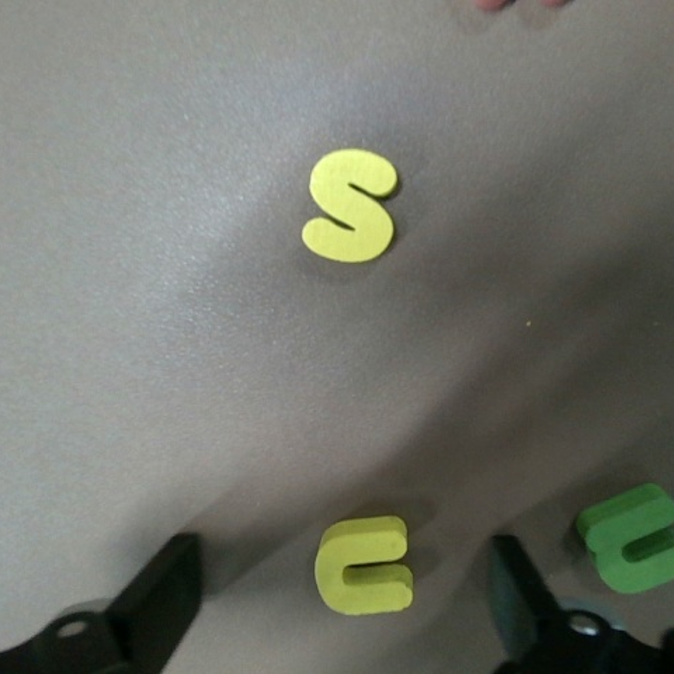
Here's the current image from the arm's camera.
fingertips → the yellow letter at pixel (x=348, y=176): 10.9 cm.
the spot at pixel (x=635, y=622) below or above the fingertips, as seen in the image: Below.
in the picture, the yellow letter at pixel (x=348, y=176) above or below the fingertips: Above.
